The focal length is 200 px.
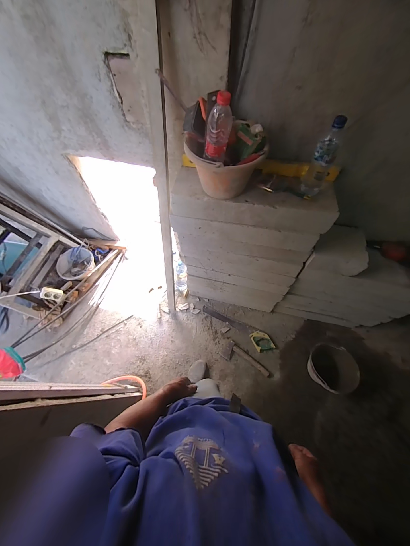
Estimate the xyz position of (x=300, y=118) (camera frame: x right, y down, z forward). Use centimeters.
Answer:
(30.2, -49.1, 64.5)

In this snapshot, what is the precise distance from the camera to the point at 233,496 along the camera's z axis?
19.3cm

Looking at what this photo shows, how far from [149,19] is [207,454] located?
2.864ft

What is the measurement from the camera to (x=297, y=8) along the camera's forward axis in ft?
1.577

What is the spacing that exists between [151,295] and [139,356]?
0.432m

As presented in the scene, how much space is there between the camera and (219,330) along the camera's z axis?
1391 mm

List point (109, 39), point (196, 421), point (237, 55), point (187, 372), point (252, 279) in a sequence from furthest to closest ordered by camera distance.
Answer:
1. point (187, 372)
2. point (252, 279)
3. point (109, 39)
4. point (237, 55)
5. point (196, 421)

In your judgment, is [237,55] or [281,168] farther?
[281,168]

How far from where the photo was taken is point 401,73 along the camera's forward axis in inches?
19.64

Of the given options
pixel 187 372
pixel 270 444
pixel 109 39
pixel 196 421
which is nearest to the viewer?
pixel 270 444

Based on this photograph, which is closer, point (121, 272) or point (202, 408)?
point (202, 408)

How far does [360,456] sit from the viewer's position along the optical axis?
3.306 ft

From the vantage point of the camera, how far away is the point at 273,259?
3.183 feet

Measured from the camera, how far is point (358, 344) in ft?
4.337

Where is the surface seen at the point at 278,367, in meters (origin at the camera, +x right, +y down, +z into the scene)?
(0.462, 0.594, 1.283)

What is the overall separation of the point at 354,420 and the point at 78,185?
2.029 metres

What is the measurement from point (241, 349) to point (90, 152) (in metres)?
1.389

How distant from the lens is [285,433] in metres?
1.151

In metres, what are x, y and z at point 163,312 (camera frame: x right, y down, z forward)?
(-0.301, 0.281, 1.462)

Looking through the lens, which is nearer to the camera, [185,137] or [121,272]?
[185,137]

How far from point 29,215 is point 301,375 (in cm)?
207.1

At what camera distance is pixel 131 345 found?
135.8cm

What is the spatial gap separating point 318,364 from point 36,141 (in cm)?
188.7
